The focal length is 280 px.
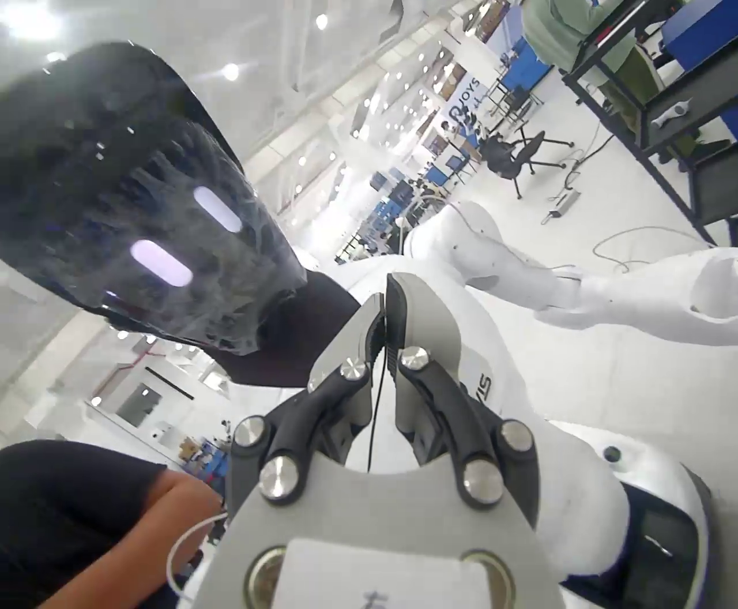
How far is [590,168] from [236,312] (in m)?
3.599

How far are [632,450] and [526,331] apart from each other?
126.1 cm

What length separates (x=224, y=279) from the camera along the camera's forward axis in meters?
0.195

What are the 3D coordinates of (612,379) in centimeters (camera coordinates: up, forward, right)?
(-39.5, 122.8, 111.8)

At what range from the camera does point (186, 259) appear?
0.584ft

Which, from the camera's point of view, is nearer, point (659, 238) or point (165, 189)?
point (165, 189)

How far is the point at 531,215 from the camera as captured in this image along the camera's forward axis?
9.982 ft

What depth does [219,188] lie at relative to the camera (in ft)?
0.627

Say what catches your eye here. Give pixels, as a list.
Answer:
- thin black zip tie (375, 416)

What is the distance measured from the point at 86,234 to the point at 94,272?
24 millimetres

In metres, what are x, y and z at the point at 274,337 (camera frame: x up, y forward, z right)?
(-0.040, 0.251, -0.092)

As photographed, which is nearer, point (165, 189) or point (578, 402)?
point (165, 189)

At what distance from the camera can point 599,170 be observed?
250.1 centimetres

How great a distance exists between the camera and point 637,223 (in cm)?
174.2

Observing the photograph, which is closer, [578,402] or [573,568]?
[573,568]

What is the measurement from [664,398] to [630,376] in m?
0.169

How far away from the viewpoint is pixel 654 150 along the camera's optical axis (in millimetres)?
827

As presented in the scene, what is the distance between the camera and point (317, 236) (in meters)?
5.376
